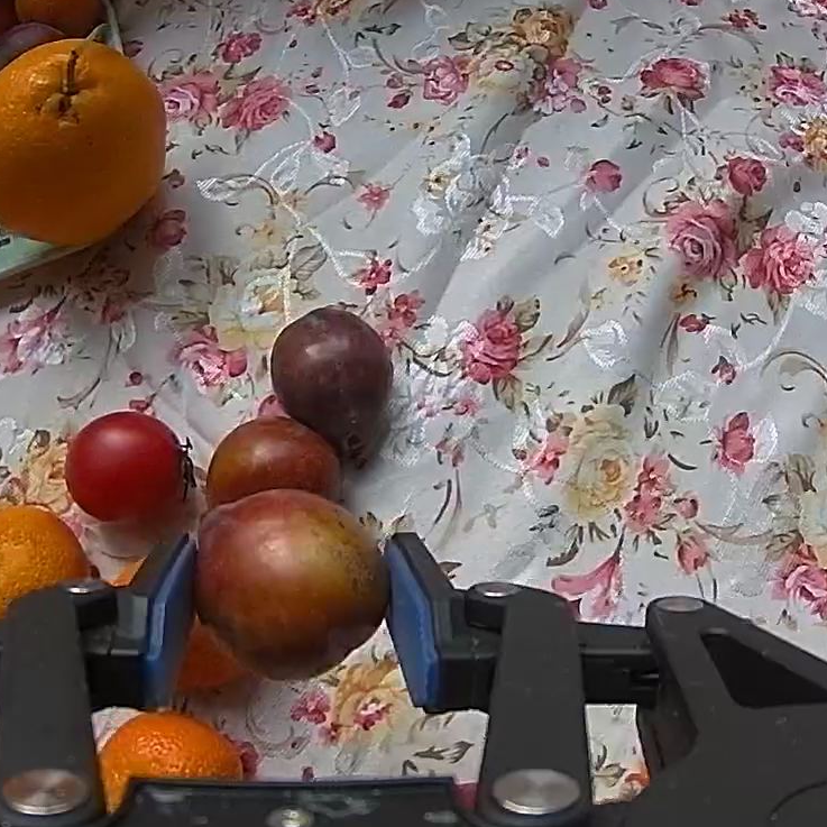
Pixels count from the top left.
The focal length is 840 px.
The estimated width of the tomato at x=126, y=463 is 3.6cm.
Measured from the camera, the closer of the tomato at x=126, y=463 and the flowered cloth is the tomato.
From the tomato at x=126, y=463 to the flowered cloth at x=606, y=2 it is 25.7cm.
